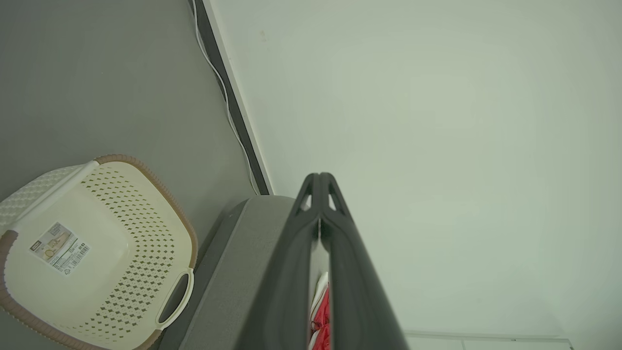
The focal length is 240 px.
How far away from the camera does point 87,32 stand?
41.1 centimetres

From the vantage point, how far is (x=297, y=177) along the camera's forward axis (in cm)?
99.9

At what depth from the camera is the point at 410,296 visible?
1.341 m

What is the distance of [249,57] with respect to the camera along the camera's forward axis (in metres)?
0.743

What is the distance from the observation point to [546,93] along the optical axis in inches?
24.52

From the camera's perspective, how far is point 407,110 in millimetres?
753

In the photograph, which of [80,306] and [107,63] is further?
[107,63]

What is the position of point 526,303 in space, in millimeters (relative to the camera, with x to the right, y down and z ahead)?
(1139, 716, 1188)

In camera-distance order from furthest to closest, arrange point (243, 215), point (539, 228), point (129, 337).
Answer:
point (539, 228)
point (243, 215)
point (129, 337)

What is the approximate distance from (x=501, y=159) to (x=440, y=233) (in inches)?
15.88

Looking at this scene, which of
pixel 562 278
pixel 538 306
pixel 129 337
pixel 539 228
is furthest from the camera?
pixel 538 306

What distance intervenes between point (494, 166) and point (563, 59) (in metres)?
0.347

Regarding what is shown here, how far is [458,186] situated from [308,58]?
0.697m

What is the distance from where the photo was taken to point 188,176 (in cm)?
66.4

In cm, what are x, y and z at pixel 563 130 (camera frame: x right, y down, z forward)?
(75.0, -11.4, 66.5)

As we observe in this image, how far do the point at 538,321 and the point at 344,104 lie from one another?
167.1 centimetres

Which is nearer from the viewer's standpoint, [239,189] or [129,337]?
[129,337]

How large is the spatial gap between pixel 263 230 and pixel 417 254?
2.701 ft

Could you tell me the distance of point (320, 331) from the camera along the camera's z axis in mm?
543

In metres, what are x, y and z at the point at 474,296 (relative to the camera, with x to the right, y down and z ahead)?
(0.879, 0.687, 1.236)

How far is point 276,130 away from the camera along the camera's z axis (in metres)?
0.886

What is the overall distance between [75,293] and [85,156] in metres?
0.238

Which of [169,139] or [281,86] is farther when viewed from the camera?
[281,86]
